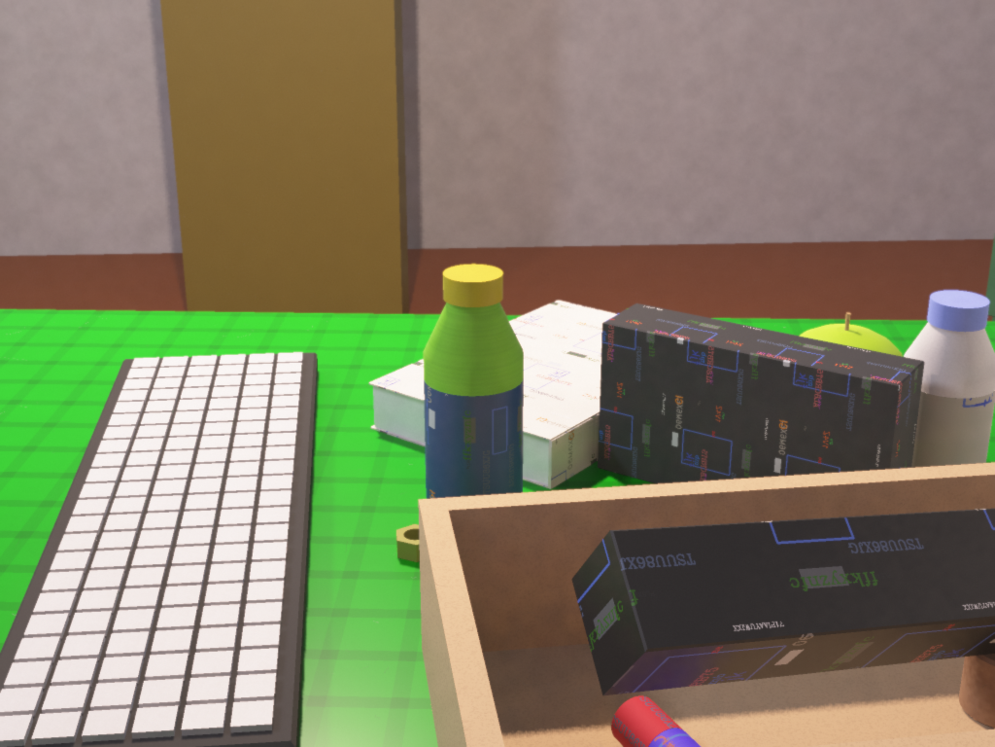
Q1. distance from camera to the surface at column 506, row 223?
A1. Close to 340.8 centimetres.

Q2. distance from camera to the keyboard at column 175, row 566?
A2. Close to 65.1 centimetres.

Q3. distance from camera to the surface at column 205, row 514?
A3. Close to 70.1 centimetres.

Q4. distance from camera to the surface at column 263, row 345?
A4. Close to 98.0 centimetres.

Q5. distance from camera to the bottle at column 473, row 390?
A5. Close to 67.6 centimetres.

